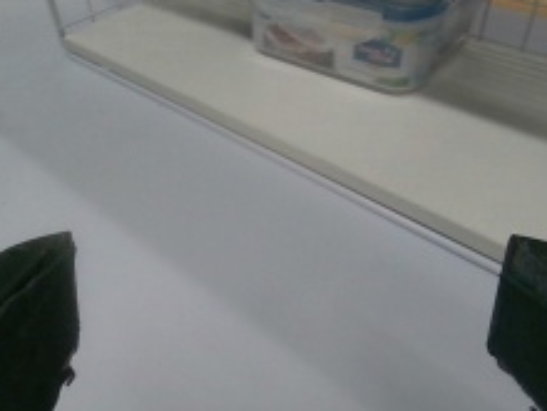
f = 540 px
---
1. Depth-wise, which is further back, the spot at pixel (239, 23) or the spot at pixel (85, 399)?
the spot at pixel (239, 23)
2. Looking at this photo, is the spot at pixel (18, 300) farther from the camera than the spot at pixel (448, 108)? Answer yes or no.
no
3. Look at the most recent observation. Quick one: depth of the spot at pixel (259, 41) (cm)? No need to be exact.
about 34 cm
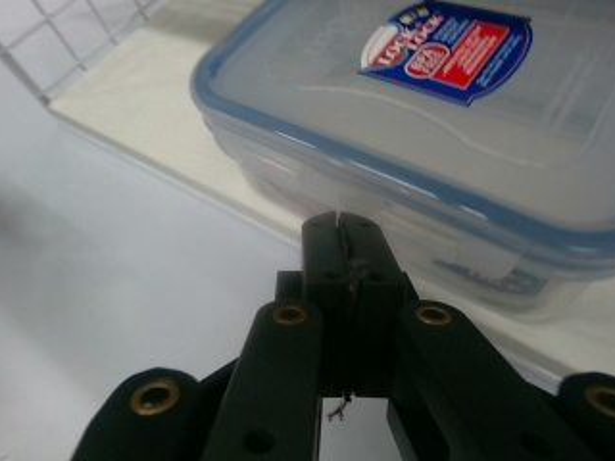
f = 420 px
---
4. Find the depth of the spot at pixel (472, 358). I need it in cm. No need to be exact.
about 6 cm
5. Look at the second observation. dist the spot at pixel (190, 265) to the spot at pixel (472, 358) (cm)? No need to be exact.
about 12 cm
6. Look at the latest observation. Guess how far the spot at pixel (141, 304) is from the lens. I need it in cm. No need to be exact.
about 16 cm
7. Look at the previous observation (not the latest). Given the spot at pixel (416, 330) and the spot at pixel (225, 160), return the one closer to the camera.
the spot at pixel (416, 330)
